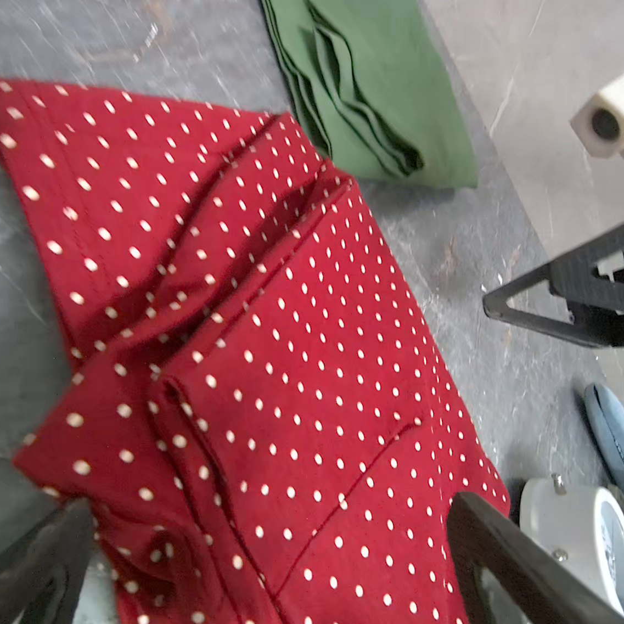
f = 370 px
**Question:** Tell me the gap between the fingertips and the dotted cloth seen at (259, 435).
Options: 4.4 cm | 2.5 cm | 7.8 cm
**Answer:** 4.4 cm

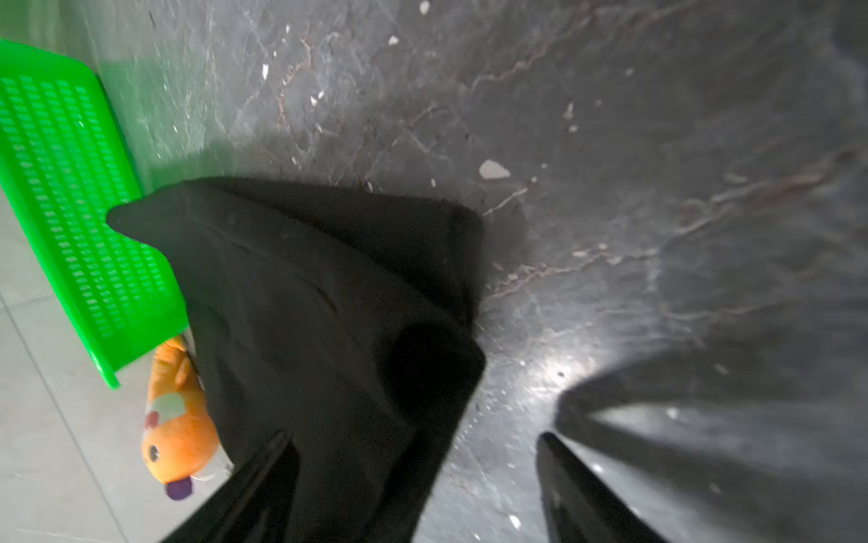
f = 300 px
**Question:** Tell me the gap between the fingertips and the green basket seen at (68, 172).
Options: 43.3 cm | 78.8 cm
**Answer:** 43.3 cm

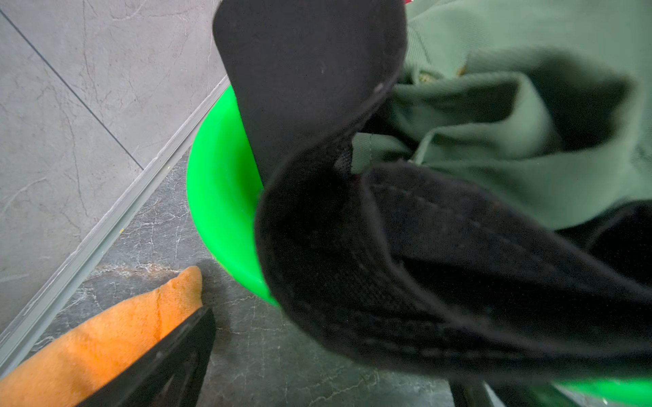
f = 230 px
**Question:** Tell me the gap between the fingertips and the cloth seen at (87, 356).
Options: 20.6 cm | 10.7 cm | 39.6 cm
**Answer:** 10.7 cm

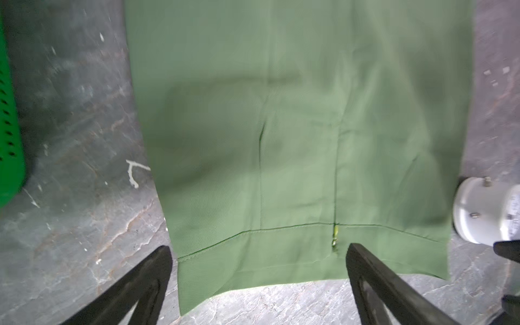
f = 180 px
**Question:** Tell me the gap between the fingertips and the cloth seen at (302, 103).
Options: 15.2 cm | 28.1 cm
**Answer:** 15.2 cm

